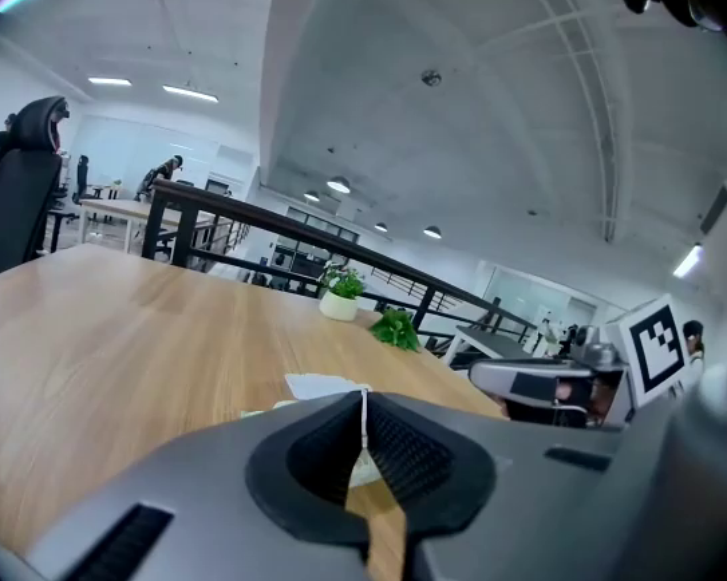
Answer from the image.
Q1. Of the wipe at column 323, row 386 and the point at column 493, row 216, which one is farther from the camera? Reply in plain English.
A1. In terms of distance to the camera, between the point at column 493, row 216 and the wipe at column 323, row 386 the larger belongs to the point at column 493, row 216.

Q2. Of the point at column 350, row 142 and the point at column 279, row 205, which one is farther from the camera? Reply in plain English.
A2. In terms of distance to the camera, between the point at column 279, row 205 and the point at column 350, row 142 the larger belongs to the point at column 279, row 205.

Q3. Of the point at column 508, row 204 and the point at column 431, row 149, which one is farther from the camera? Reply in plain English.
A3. In terms of distance to the camera, between the point at column 431, row 149 and the point at column 508, row 204 the larger belongs to the point at column 508, row 204.

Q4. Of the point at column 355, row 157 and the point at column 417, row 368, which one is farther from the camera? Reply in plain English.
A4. In terms of distance to the camera, between the point at column 417, row 368 and the point at column 355, row 157 the larger belongs to the point at column 355, row 157.

